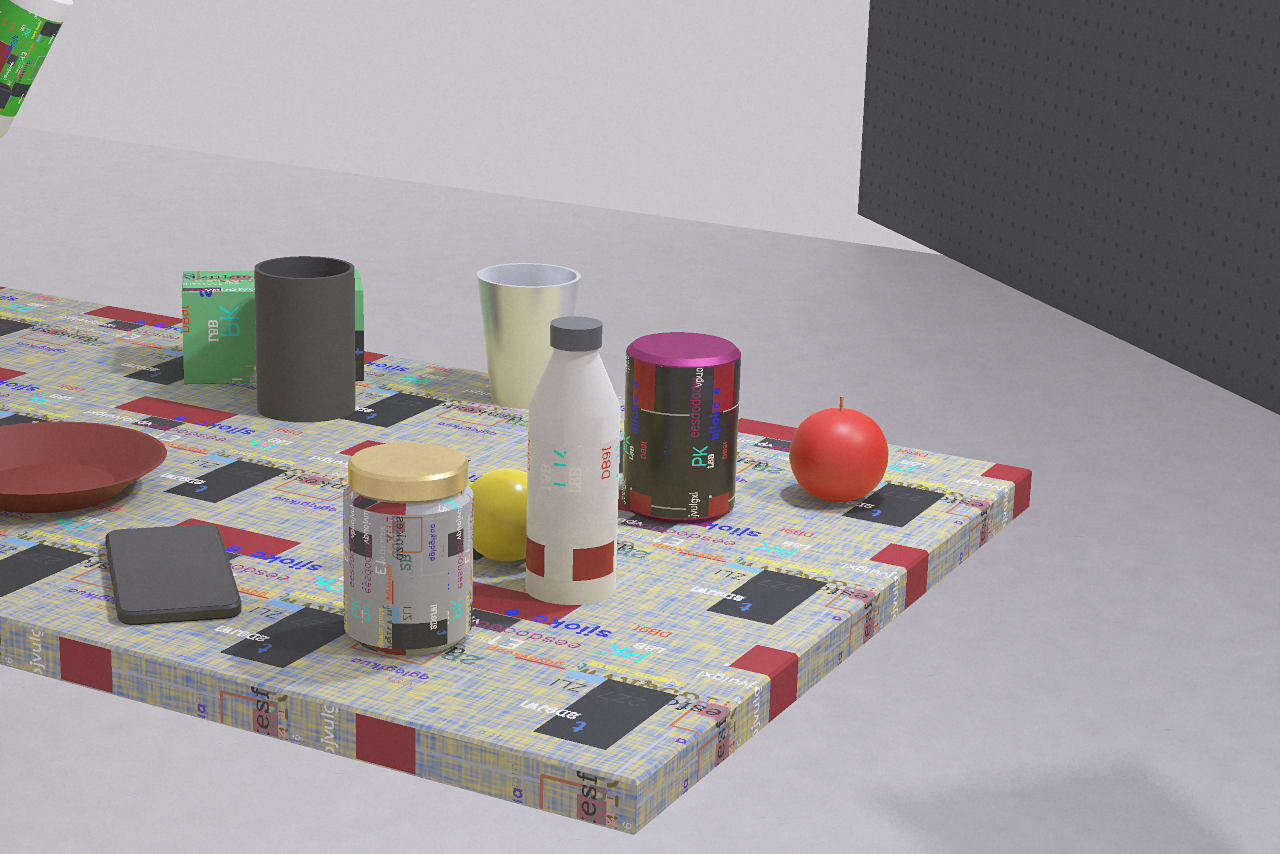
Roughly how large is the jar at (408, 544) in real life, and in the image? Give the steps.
Physical size: about 11.8 cm
Edges: (408, 442), (408, 654)
Size in the image = 654 - 442 = 212 px
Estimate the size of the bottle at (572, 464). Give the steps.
Physical size: about 16.9 cm
Edges: (570, 604), (576, 316)
Size in the image = sqrt((576 - 570)^2 + (604 - 316)^2) = 288 px
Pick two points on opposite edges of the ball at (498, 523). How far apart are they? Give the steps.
Physical size: about 5.5 cm
Edges: (498, 469), (498, 560)
Size in the image = 560 - 469 = 91 px
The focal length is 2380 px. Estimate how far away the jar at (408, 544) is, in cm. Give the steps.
Distance from the camera = focal length * physical size / size in the image = 2380 * 11.8 / 212 = 132.5 cm
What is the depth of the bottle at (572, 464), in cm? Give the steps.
Distance from the camera = focal length * physical size / size in the image = 2380 * 16.9 / 288 = 139.7 cm
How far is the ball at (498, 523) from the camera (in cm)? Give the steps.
Distance from the camera = focal length * physical size / size in the image = 2380 * 5.5 / 91 = 143.8 cm
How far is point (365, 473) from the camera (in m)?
1.282
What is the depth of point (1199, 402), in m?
4.873
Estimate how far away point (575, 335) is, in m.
1.351
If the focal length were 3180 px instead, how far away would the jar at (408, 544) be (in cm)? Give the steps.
Distance from the camera = focal length * physical size / size in the image = 3180 * 11.8 / 212 = 177.0 cm
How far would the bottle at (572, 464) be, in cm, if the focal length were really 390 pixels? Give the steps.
Distance from the camera = focal length * physical size / size in the image = 390 * 16.9 / 288 = 22.9 cm
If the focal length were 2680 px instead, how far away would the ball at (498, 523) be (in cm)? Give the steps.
Distance from the camera = focal length * physical size / size in the image = 2680 * 5.5 / 91 = 162.0 cm
